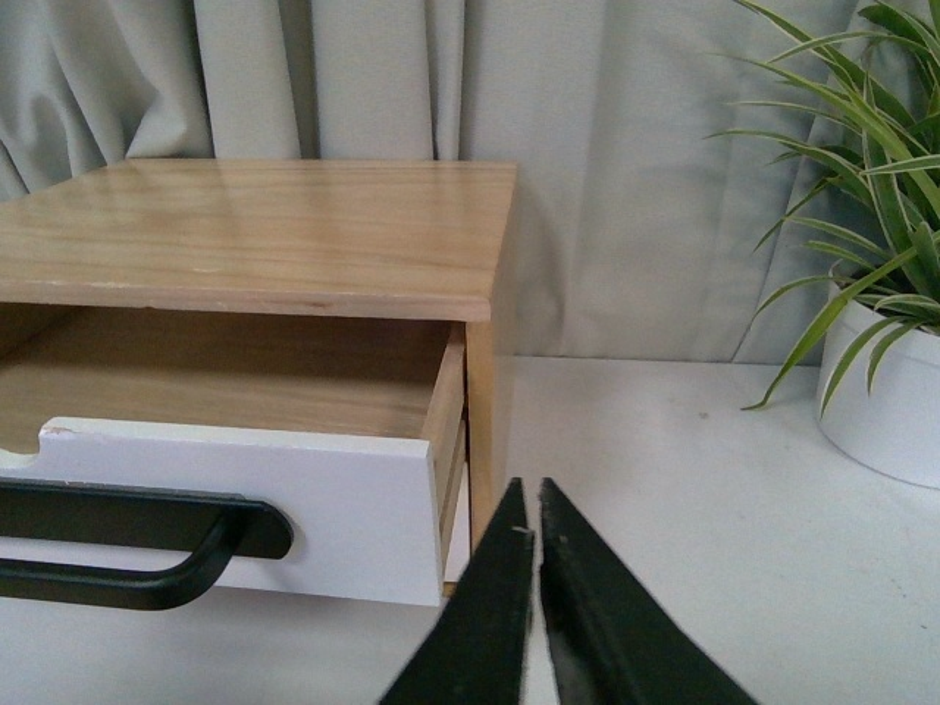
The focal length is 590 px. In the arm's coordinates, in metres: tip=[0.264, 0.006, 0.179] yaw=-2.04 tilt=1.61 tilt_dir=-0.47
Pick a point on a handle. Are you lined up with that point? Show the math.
Handle: at (149, 538)
Where the gripper would land, going straight down: below the picture
Offset right in the picture ~ -0.129 m
Offset up in the picture ~ 0.080 m
Picture right, in the arm's axes = (cos(yaw), sin(yaw)) = (cos(-2.04), sin(-2.04)) = (-0.452, -0.892)
Picture up, in the arm's axes = (-sin(yaw), cos(yaw)) = (0.892, -0.452)
Move = offset right * picture right + offset up * picture up = -0.129 * (-0.452, -0.892) + 0.080 * (0.892, -0.452) = (0.130, 0.079) m
Target = tip + move = (0.264, 0.006) + (0.130, 0.079) = (0.394, 0.085) m
Distance to move = sqrt(0.130**2 + 0.079**2) = 0.152 m
Lined up (within 0.02 m)? 0.152 >= 0.02, so no
